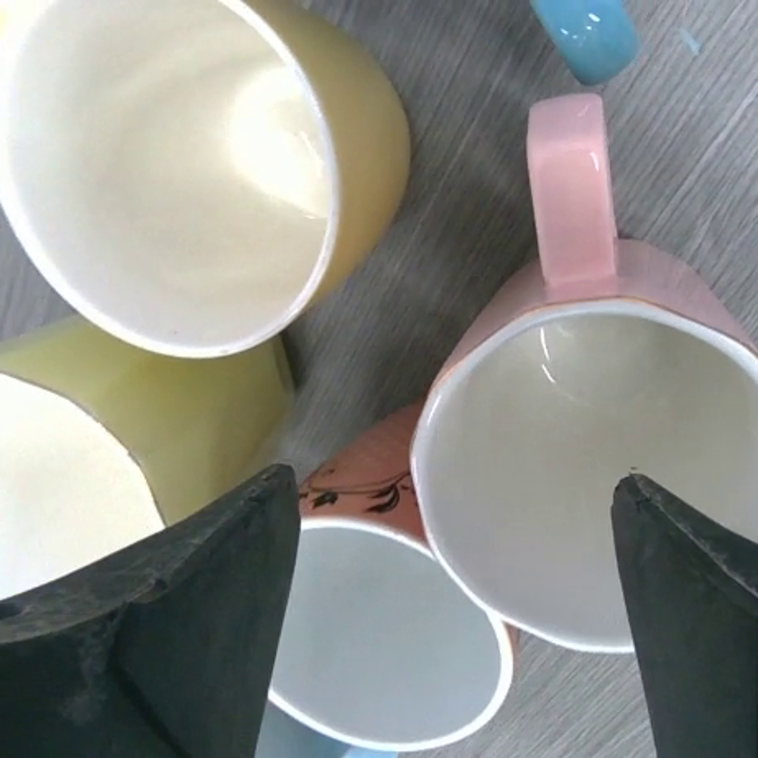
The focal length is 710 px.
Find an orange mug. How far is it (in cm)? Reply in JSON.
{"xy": [397, 656], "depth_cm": 21.1}
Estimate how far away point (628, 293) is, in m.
0.136
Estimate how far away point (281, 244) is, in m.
0.226
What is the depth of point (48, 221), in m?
0.162
